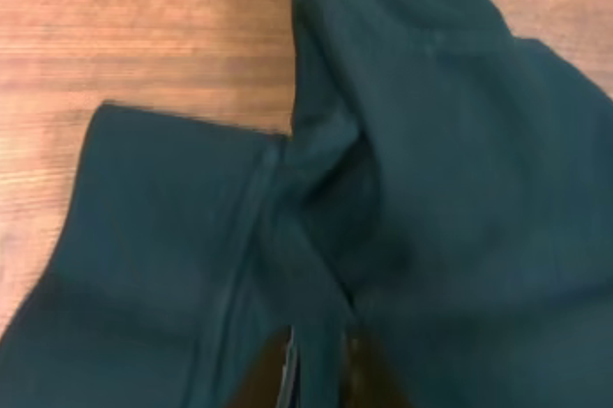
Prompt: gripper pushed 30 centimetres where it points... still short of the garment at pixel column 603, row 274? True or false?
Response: false

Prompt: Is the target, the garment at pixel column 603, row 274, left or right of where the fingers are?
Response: right

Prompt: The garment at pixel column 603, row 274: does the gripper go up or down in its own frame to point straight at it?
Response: down

